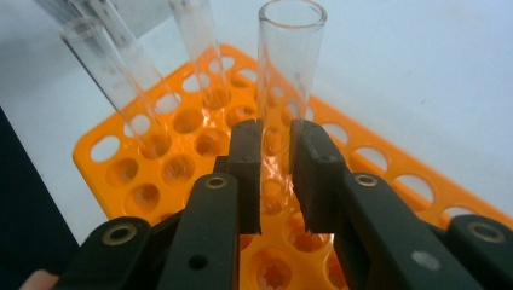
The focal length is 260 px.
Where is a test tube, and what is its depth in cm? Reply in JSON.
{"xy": [86, 39], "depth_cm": 9.4}
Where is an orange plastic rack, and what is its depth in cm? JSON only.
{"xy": [139, 185], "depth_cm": 13.4}
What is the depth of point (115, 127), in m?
0.16
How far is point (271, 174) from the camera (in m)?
0.09
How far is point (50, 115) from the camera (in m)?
0.24
